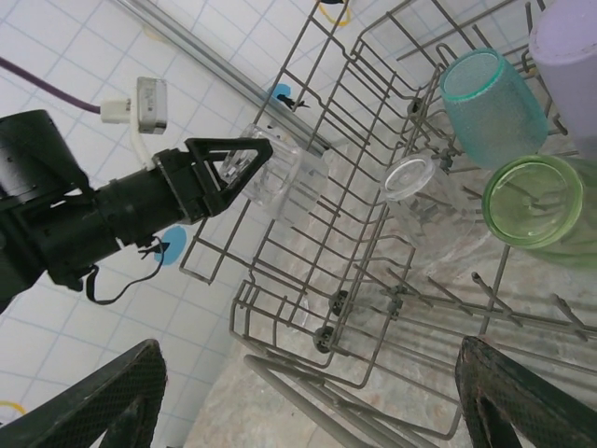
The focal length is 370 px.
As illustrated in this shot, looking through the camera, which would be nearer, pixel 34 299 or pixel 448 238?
pixel 448 238

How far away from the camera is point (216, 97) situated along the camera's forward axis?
78.3cm

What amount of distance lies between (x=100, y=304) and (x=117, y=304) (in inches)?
1.12

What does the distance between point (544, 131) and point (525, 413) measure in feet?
1.142

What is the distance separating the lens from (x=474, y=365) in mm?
84

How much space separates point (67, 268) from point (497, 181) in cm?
33.5

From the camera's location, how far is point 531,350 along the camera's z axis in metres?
0.302

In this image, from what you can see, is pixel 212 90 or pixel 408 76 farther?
pixel 212 90

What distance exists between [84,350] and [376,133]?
0.673 metres

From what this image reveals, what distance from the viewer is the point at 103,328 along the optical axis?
0.672 m

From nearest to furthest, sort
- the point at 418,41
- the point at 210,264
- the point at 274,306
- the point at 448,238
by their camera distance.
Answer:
the point at 448,238 < the point at 418,41 < the point at 274,306 < the point at 210,264

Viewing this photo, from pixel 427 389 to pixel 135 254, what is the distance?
57.4 cm

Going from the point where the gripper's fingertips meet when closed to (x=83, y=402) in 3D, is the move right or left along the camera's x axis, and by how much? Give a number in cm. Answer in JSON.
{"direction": "left", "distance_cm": 4.0}

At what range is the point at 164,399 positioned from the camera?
727 millimetres

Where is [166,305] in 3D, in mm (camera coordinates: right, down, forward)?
(-272, 163, 730)

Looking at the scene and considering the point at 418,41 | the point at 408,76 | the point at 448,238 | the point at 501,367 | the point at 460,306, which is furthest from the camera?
the point at 408,76

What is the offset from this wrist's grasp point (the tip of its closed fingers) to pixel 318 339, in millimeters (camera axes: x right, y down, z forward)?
(20, 117, 388)

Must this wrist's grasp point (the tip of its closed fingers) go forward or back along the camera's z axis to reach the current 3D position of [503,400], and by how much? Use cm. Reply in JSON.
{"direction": "back", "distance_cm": 2.3}

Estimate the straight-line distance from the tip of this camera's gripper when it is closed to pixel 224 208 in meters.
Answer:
0.232

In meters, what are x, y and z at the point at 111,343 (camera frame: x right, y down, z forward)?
(-0.358, 0.224, 0.679)

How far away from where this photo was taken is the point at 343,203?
0.664 metres

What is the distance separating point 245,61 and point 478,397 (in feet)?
2.514

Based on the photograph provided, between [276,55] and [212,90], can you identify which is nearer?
[276,55]

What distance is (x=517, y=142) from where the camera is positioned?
1.083ft

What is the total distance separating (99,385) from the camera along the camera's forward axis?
0.068m

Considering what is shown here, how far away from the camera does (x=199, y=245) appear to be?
765mm

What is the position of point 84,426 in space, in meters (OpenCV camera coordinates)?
(-0.038, 0.035, 0.063)
